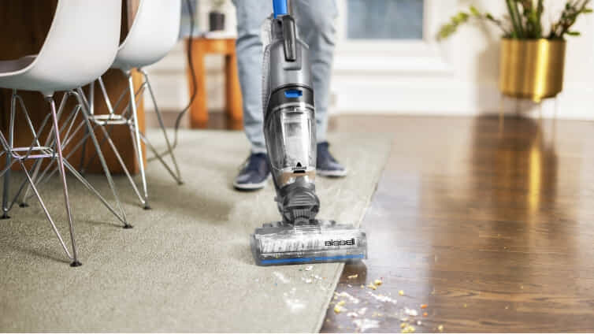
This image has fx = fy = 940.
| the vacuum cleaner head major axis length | 1 ft |
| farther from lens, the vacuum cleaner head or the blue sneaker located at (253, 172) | the blue sneaker |
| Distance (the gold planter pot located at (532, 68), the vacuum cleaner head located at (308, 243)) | 6 ft |
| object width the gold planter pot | 1 ft |
